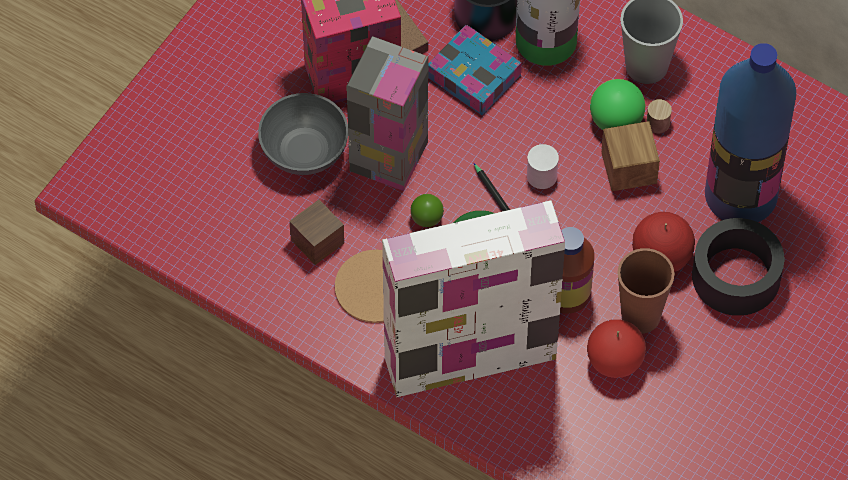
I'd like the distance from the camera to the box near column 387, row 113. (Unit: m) 3.99 m
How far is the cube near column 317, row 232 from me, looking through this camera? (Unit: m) 4.06 m
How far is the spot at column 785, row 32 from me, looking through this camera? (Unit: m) 4.51 m
